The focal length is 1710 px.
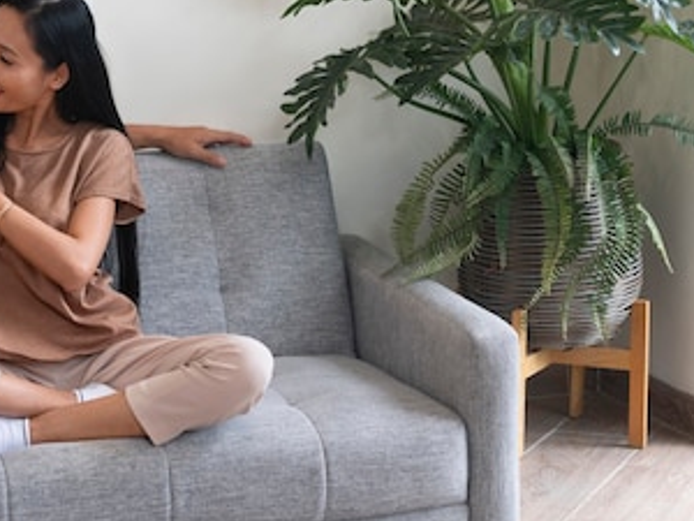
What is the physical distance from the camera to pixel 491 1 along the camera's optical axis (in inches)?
145

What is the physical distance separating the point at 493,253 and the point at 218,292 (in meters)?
0.63

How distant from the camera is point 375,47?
143 inches

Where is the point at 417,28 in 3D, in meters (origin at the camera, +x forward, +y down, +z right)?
(3.68, -0.50, 0.15)

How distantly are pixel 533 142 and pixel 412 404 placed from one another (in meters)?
0.75

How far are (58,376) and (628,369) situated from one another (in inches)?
53.4

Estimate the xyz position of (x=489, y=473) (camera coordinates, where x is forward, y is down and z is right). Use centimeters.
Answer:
(324, 40, 27)

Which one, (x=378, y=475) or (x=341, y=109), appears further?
(x=341, y=109)

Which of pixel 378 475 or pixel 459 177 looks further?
pixel 459 177

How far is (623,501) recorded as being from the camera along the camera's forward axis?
3506mm

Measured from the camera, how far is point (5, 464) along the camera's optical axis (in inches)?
114

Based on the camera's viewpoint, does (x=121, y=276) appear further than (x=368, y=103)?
No

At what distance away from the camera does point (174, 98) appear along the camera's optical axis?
388cm

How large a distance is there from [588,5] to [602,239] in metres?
0.50

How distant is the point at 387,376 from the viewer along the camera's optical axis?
3.49 meters

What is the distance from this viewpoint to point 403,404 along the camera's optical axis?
3252 mm

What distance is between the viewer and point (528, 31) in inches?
137

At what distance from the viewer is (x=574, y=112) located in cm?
402

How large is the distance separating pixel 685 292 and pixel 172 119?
1.24 metres

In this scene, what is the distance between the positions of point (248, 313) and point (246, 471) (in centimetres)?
65

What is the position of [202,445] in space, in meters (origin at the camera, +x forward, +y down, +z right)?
(3.01, 0.33, -0.26)
